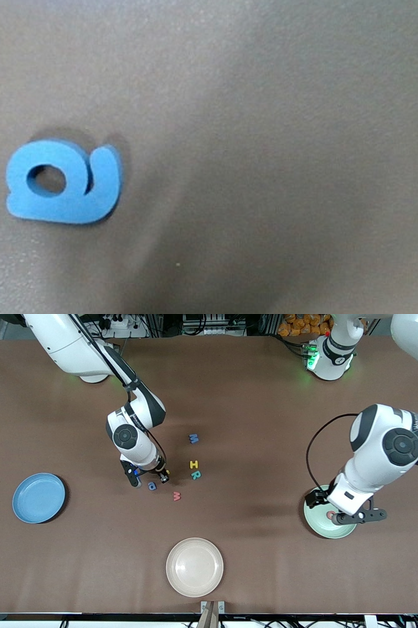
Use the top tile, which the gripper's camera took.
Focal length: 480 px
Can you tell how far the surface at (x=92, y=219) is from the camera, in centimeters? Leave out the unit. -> 13.6
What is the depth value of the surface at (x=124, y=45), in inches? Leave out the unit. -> 5.4
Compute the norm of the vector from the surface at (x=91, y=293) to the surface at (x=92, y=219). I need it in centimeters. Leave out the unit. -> 2.8
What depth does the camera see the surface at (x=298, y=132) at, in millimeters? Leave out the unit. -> 145
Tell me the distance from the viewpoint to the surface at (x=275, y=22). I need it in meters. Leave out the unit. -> 0.140
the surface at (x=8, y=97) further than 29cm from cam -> no
